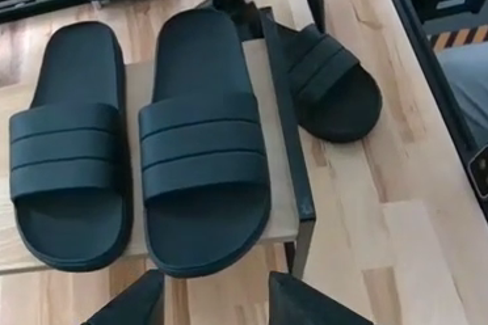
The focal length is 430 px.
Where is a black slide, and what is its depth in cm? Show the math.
Location: (68, 147)
Opposite edges: (10, 149), (126, 145)
Size in pixels = sqrt((126 - 10)^2 + (149 - 145)^2) = 116 px
Actual size ≈ 8.9 cm
Distance = focal length * actual size / size in pixels = 430 * 8.9 / 116 = 33.0 cm
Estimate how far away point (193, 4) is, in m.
0.639
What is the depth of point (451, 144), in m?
0.474
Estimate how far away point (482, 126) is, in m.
0.728
